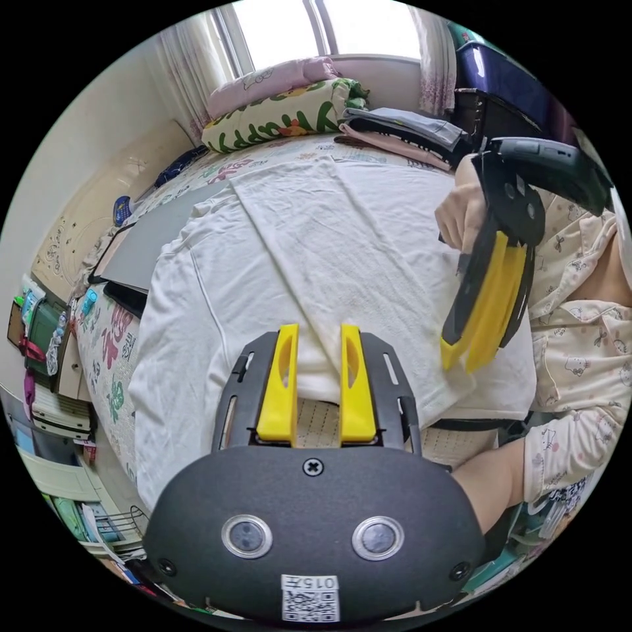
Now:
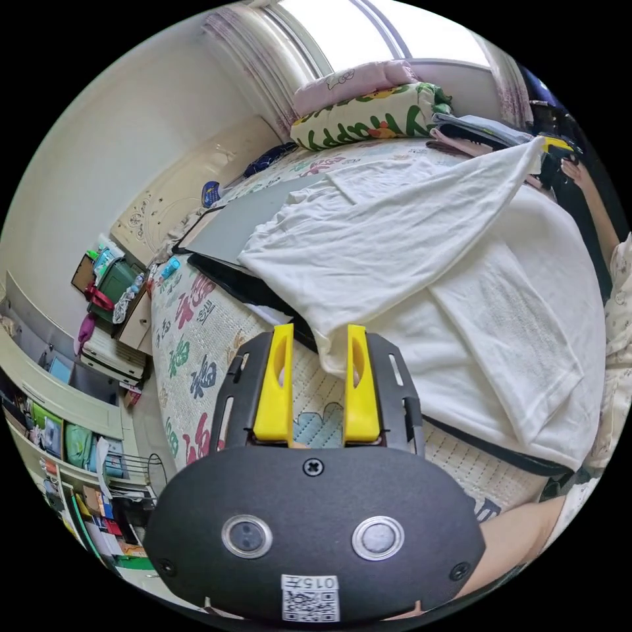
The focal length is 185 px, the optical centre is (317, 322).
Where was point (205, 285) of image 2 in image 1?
[123, 317]
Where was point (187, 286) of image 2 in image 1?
[107, 320]
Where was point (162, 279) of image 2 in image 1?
[83, 315]
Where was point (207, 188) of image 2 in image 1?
[118, 204]
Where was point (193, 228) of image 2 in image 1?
[106, 251]
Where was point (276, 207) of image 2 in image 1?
[182, 222]
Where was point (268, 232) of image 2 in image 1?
[174, 252]
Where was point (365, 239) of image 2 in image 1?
[265, 249]
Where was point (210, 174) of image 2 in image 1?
[122, 188]
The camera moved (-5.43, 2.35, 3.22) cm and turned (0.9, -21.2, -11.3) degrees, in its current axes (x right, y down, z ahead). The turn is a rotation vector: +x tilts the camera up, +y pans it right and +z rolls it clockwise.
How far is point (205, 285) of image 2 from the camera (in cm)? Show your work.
Match in image 1: (123, 317)
Lens distortion: too large to triangulate
Estimated depth ≈ 87.8 cm
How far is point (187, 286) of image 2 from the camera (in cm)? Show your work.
Match in image 1: (107, 320)
Lens distortion: too large to triangulate
Estimated depth ≈ 104.5 cm
